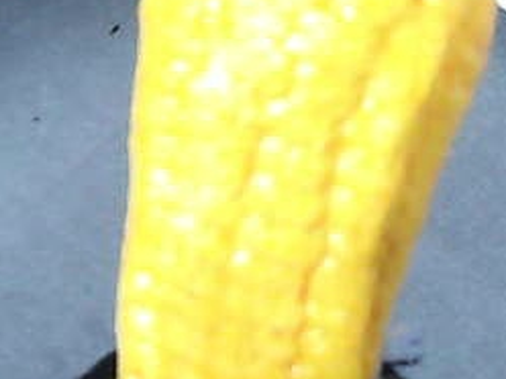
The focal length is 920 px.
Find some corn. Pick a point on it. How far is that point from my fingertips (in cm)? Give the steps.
Where the fingertips would meet: at (241, 376), depth ≈ 13.4 cm
Corn: at (288, 180), depth ≈ 9.2 cm
Ahead = object depth - fingertip depth = 9.2 - 13.4 = -4.2 cm
Right of the fingertips ≈ 0.5 cm
Down from the fingertips ≈ -2.8 cm
Total distance = sqrt(ahead^2 + right^2 + down^2) = sqrt((-4.2)^2 + 0.5^2 + (-2.8)^2) = 5.1 cm
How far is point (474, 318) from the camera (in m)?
0.37
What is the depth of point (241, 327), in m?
0.10
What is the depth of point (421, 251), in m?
0.38
